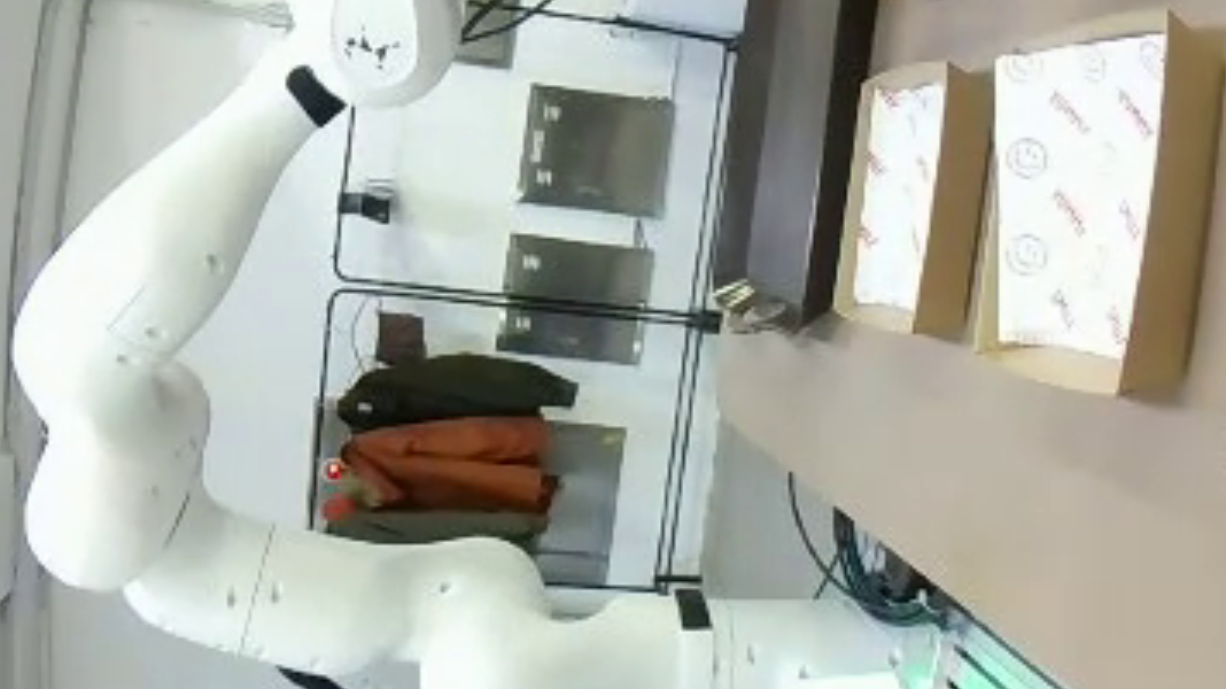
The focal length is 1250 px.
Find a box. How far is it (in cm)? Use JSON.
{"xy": [1148, 277], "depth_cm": 44.1}
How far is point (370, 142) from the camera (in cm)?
422.9
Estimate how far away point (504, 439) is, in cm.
418.4
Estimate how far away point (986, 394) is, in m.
0.610
